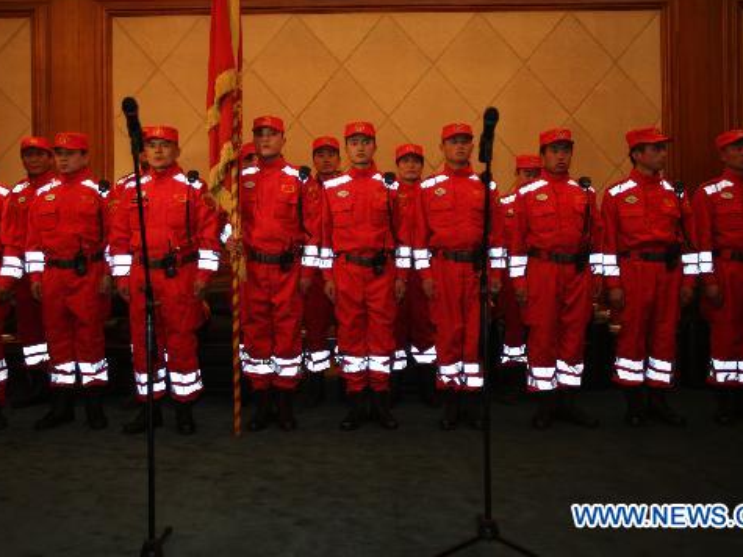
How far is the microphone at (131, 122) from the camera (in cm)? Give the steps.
Edge pixels: (127, 96), (140, 154)
Physical span parallel to the image plane: about 22.1 cm
Apparent span = sqrt((140 - 127)^2 + (154 - 96)^2) = 59 px
Focal length: about 680 px
Distance from the camera = focal length * physical span / apparent span = 680 * 22.1 / 59 = 254.7 cm
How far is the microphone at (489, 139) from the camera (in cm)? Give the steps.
Edge pixels: (492, 106), (484, 164)
Physical span parallel to the image plane: about 23.3 cm
Apparent span = sqrt((492 - 484)^2 + (164 - 106)^2) = 59 px
Distance from the camera = focal length * physical span / apparent span = 680 * 23.3 / 59 = 268.5 cm
